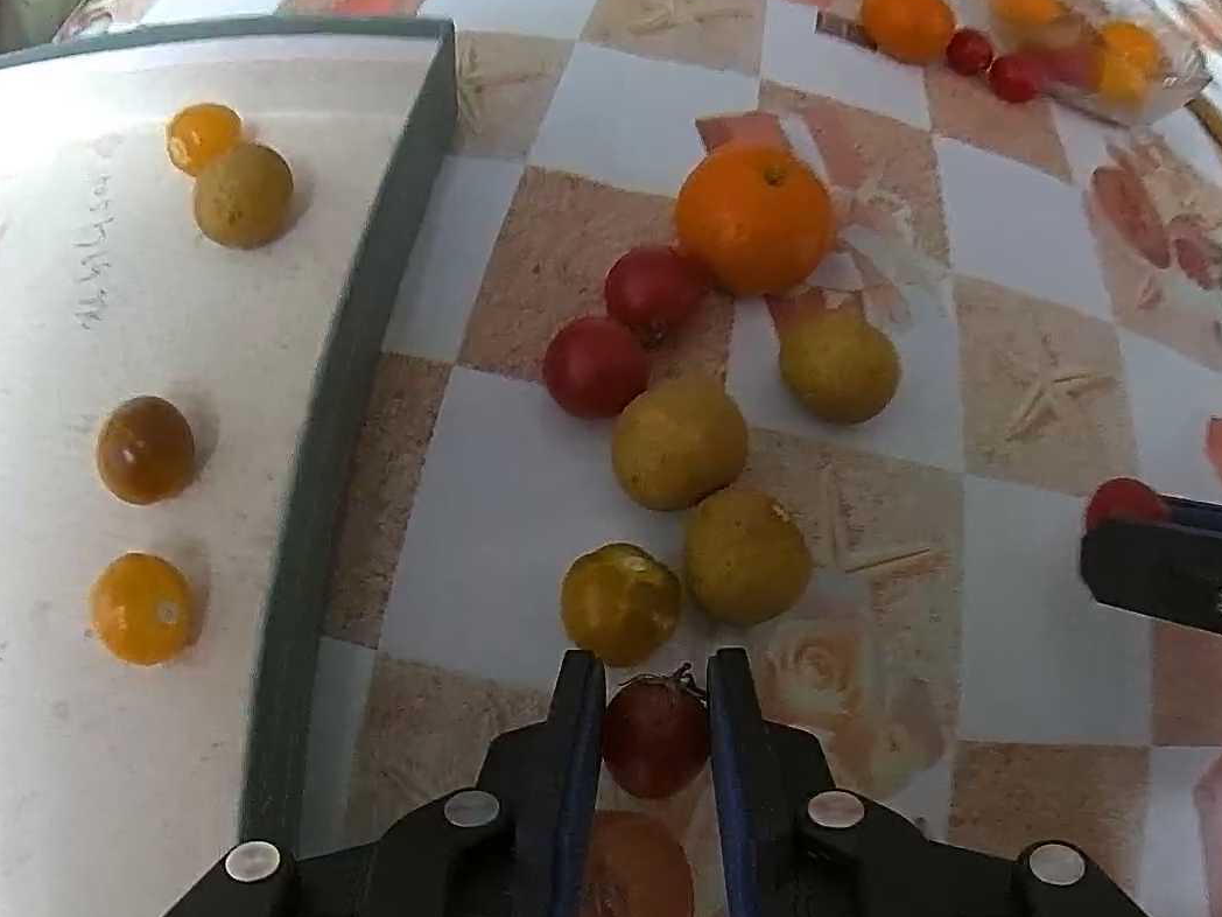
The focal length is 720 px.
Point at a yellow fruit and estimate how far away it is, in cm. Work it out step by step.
Pixel: (620, 602)
Endpoints: (569, 568), (665, 639)
Apparent span = sqrt((665 - 569)**2 + (639 - 568)**2) = 119 px
Actual span ~ 2.2 cm
Depth = focal length * actual span / apparent span = 720 * 2.2 / 119 = 13.3 cm
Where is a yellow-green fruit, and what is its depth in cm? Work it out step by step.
Pixel: (743, 550)
Endpoints: (705, 499), (778, 614)
Apparent span = sqrt((778 - 705)**2 + (614 - 499)**2) = 136 px
Actual span ~ 2.6 cm
Depth = focal length * actual span / apparent span = 720 * 2.6 / 136 = 13.8 cm
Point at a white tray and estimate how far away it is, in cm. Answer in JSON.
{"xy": [264, 338], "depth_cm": 14.9}
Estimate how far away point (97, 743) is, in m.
0.11
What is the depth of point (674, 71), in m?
0.21
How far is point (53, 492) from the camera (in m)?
0.13
